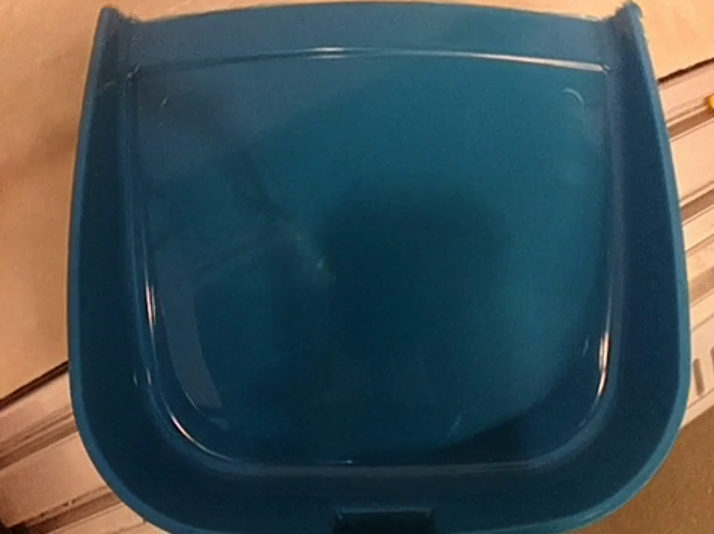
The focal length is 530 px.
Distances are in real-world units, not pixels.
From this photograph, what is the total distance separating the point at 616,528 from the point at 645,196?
15.8cm

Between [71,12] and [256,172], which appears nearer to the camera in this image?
[256,172]

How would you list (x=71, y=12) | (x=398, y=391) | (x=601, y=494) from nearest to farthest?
(x=601, y=494) < (x=398, y=391) < (x=71, y=12)

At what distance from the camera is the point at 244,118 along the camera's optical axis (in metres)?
0.106

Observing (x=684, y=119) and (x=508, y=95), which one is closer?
(x=508, y=95)

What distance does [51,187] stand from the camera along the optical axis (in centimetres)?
14.1

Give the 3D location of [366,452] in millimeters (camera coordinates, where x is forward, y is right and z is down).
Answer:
(102, 2, 37)

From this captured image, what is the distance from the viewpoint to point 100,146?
99mm

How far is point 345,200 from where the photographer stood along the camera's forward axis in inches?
4.12

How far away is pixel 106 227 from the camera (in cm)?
9.8

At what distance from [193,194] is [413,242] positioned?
4.6 centimetres

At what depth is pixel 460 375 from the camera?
0.103 meters

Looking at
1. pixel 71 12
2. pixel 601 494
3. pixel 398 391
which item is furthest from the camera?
pixel 71 12

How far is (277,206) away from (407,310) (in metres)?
0.033

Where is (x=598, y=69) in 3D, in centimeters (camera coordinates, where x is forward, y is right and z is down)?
(10.7, 5.4, -4.5)

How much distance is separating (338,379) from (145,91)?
7.5cm

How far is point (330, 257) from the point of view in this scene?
0.343 ft

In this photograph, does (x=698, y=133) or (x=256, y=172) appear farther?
(x=698, y=133)

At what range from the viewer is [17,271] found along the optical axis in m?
0.143

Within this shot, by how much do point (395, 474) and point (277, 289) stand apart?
1.71 inches

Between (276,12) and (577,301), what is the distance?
0.089 metres

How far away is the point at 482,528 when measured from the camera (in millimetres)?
78

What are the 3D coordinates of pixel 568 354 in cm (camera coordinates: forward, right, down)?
(10.2, 4.3, 1.8)
